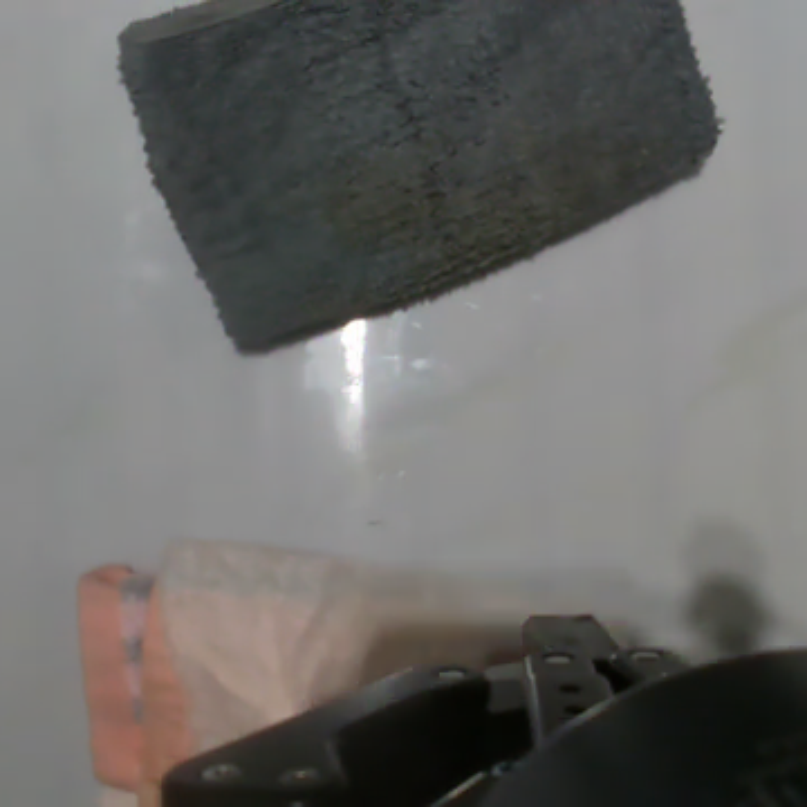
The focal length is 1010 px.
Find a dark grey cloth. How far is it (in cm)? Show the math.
Position in the image: (393, 137)
Edges: (166, 197), (686, 36)
Size in the image = sqrt((686 - 166)^2 + (197 - 36)^2) = 544 px
Actual size ≈ 18.6 cm
Depth = focal length * actual size / size in the image = 1010 * 18.6 / 544 = 34.5 cm
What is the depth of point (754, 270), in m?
0.387
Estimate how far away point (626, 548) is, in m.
0.383
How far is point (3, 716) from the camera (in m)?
0.374
